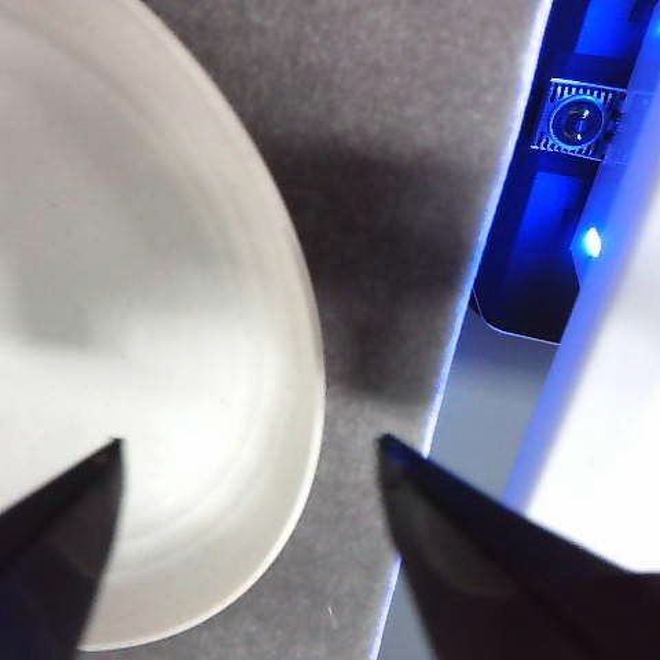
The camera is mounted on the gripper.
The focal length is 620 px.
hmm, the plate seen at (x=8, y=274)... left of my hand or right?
Left.

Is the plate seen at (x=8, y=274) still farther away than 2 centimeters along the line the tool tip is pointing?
Yes.

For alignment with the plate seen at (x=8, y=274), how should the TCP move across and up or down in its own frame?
Left: 6.3 centimeters, up: 2.8 centimeters.

